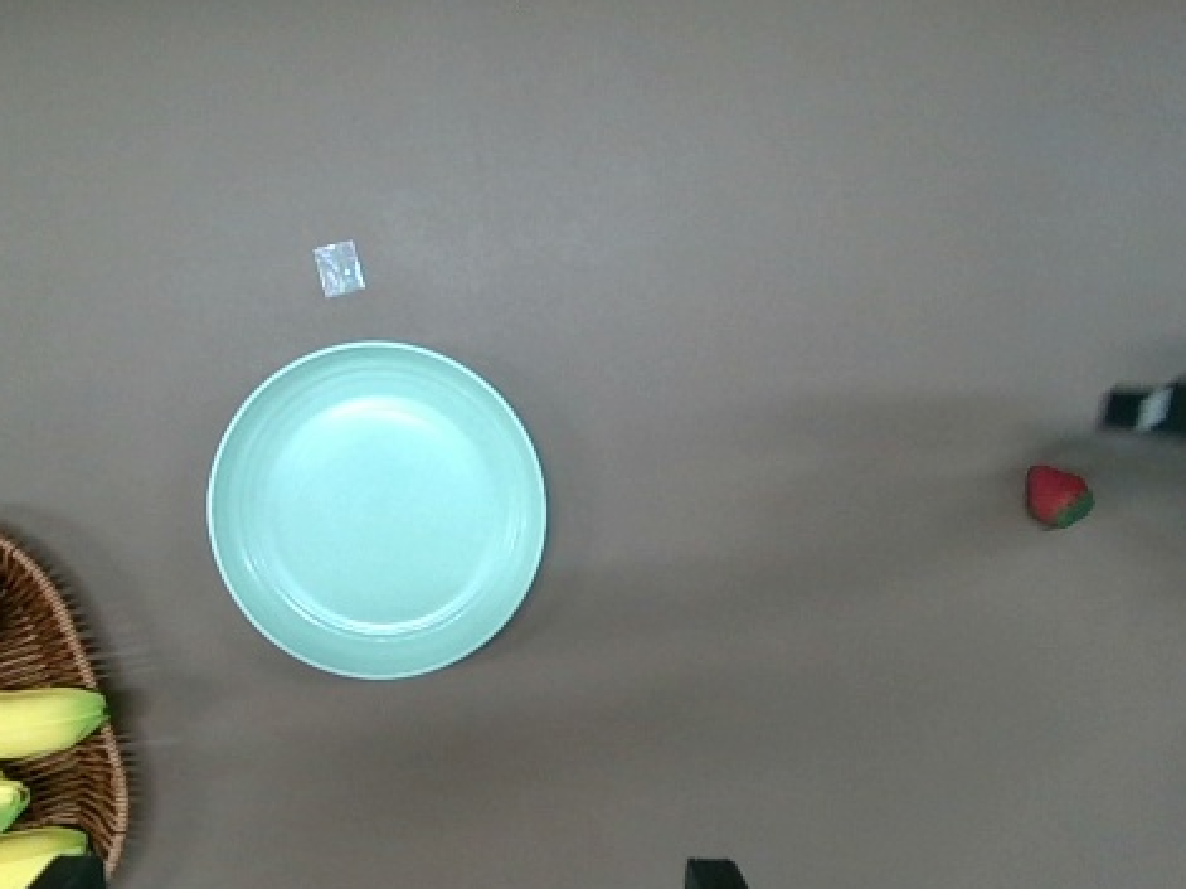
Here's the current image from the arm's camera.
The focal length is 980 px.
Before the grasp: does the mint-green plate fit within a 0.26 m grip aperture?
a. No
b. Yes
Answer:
b.
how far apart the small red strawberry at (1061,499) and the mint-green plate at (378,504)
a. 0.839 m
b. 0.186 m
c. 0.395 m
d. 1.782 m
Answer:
c.
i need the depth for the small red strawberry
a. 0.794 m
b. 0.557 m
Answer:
b.
